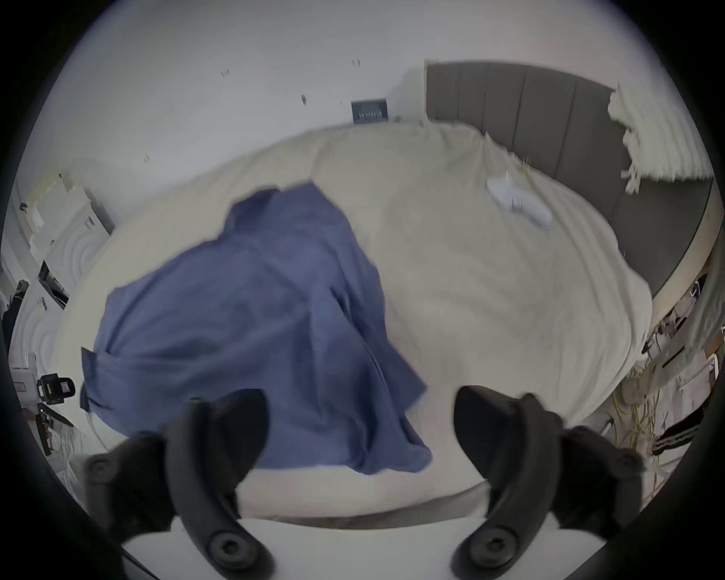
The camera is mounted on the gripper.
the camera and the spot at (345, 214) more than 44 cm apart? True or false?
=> False
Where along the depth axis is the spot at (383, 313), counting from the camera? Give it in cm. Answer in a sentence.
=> In this image, the depth of the spot at (383, 313) is roughly 21.9 cm.
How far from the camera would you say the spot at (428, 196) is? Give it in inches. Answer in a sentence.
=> From the lens, the spot at (428, 196) is about 12.8 in away.
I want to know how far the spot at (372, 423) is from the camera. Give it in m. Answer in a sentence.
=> The depth of the spot at (372, 423) is 0.163 m.
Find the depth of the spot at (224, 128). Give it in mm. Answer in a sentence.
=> The estimated depth of the spot at (224, 128) from the camera is 719 mm.
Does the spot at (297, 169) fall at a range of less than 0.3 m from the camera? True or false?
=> False
